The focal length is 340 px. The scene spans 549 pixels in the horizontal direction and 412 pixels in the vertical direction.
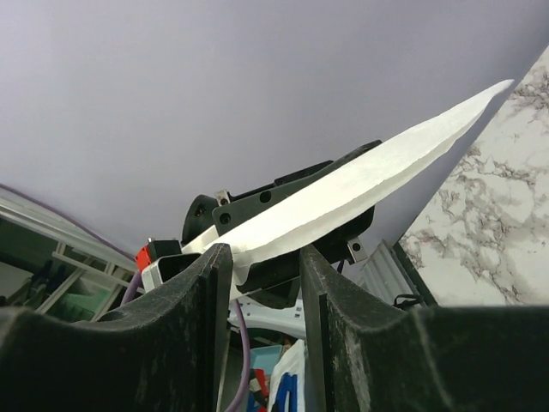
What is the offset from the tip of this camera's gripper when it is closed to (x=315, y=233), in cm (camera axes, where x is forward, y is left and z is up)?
(1.6, -2.4, 0.7)

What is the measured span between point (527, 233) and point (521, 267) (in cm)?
4.8

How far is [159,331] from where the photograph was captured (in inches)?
2.43

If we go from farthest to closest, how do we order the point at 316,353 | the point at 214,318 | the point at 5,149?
1. the point at 5,149
2. the point at 214,318
3. the point at 316,353

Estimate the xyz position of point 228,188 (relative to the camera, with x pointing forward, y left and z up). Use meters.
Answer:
(0.713, 0.103, 0.042)

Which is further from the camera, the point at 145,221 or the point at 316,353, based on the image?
the point at 145,221

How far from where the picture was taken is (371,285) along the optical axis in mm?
749

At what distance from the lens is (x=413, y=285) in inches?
24.49

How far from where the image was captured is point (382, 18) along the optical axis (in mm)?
590

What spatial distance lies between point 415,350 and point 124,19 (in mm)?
717

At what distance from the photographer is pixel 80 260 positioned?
8.227 ft

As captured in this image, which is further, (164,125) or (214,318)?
(164,125)

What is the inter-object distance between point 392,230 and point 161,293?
0.736 m

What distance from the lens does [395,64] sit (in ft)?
2.034

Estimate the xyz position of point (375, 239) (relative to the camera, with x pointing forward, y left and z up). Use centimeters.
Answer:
(77.9, -22.7, -7.1)

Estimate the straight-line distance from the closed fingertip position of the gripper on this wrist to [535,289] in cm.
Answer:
41.6

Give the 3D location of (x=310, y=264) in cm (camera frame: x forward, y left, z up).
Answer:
(11.4, -1.1, -1.9)

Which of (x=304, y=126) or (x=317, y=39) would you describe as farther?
(x=304, y=126)

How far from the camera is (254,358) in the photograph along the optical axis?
252.1 centimetres

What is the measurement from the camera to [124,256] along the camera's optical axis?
2.449 feet

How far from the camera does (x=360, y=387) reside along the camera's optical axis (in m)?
0.054

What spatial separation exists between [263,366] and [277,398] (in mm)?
1793

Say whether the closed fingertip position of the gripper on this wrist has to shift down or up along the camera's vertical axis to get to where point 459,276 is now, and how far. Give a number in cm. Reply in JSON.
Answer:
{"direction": "down", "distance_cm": 8.8}

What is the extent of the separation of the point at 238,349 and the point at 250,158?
2.661 metres

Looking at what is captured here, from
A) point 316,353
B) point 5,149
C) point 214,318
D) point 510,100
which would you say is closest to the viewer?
point 316,353

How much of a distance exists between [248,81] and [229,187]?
8.53 inches

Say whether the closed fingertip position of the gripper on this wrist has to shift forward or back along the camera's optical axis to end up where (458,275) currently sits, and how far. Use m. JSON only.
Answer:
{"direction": "forward", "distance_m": 0.376}
